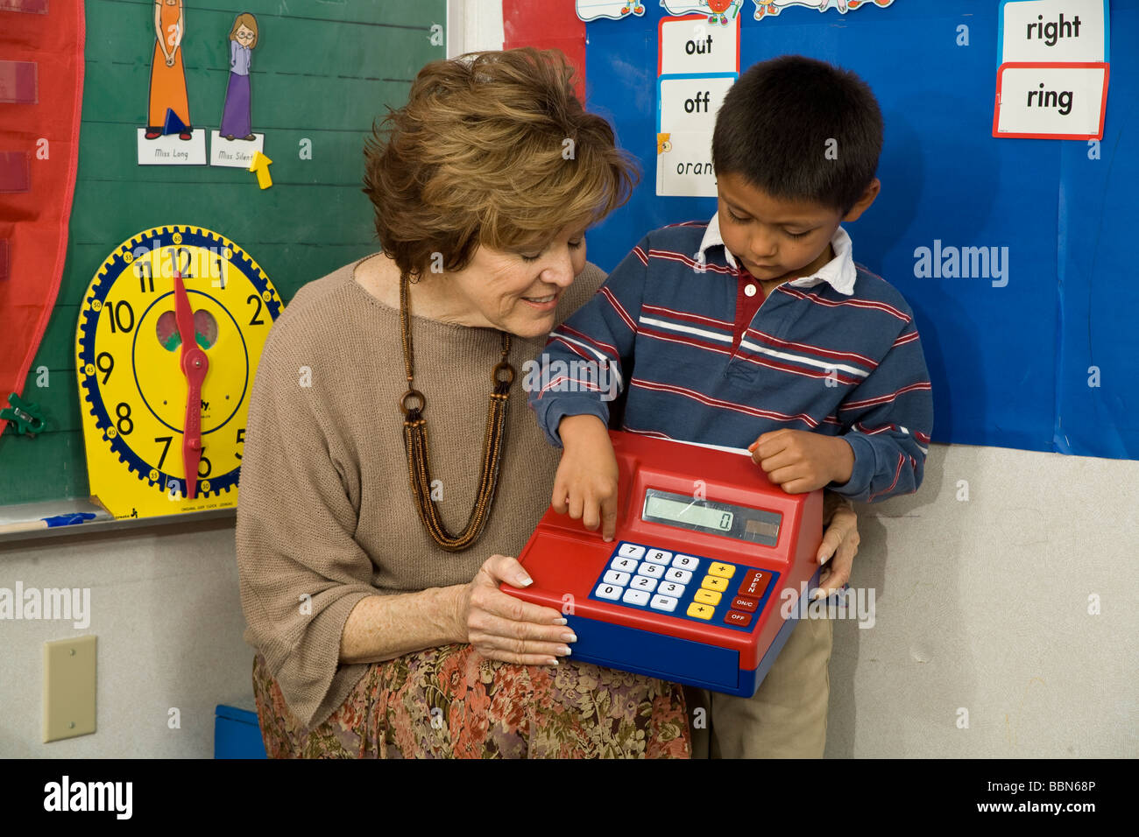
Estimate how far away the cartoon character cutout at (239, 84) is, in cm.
150.2
